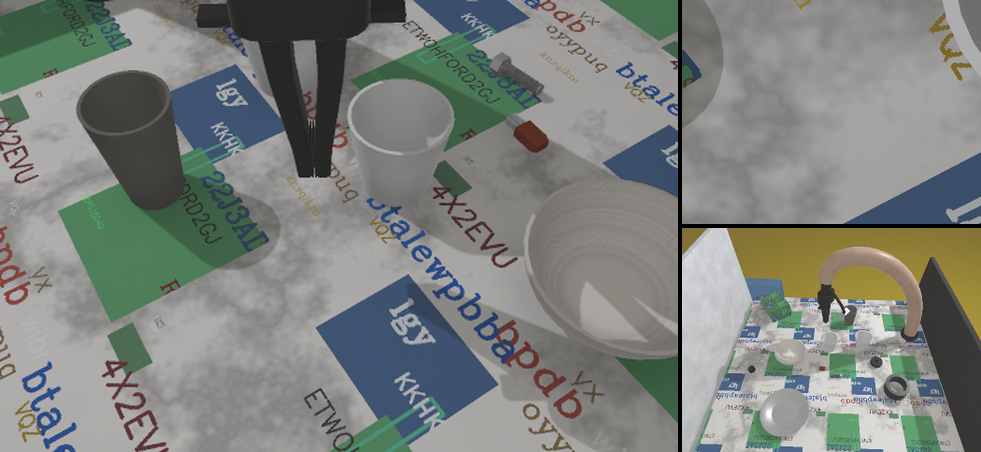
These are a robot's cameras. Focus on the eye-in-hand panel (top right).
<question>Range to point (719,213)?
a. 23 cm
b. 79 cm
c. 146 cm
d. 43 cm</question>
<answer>a</answer>
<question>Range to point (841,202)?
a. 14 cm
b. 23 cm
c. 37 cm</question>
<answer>b</answer>
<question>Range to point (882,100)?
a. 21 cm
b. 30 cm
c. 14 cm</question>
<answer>a</answer>
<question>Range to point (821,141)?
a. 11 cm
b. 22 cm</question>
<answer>b</answer>
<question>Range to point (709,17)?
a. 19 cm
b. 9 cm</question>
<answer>a</answer>
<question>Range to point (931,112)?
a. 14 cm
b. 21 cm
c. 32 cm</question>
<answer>b</answer>
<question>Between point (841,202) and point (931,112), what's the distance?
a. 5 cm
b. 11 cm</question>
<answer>a</answer>
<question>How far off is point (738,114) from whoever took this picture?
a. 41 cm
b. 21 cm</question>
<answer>b</answer>
